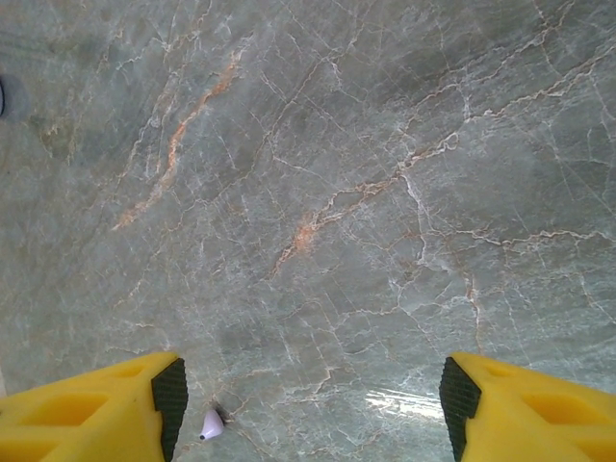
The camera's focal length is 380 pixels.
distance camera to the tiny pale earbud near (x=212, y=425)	9.7in
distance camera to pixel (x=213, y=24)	8.3in
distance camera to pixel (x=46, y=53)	12.6in
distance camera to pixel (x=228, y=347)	9.5in
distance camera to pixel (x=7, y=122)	15.1in
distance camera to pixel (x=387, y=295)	6.9in
